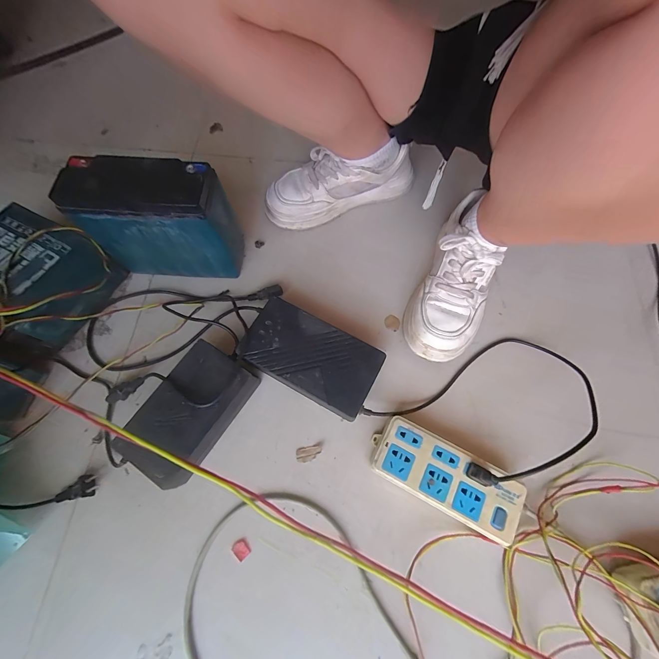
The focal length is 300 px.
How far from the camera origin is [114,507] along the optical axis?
0.389 m

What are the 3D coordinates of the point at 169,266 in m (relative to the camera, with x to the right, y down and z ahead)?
(-0.243, -0.096, 0.461)

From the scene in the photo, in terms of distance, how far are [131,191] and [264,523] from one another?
44.0 centimetres

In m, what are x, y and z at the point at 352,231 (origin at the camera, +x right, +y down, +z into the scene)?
(0.041, -0.176, 0.542)

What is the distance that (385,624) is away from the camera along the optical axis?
13.76 inches

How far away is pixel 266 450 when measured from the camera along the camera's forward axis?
412mm

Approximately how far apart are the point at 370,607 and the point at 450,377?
0.988 ft

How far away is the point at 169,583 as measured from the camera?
14.45 inches

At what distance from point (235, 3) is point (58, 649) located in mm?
634

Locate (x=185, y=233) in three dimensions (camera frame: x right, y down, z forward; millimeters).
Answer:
(-182, -121, 382)

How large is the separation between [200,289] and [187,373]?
155 millimetres

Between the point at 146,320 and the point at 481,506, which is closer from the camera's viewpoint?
the point at 481,506

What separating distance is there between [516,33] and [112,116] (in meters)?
0.707

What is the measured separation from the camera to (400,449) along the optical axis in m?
0.384

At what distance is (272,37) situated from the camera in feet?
0.689

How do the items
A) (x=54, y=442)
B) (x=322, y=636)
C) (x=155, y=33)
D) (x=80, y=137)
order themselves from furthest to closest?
(x=80, y=137) > (x=54, y=442) > (x=322, y=636) > (x=155, y=33)

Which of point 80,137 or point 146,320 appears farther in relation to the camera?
point 80,137

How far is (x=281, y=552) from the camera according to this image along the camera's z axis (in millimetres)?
375

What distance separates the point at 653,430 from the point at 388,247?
46.9 cm

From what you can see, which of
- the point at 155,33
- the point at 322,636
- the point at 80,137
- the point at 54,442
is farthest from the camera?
the point at 80,137

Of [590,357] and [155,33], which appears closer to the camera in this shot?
[155,33]

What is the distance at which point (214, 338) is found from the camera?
1.518 ft

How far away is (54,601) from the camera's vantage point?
357 mm
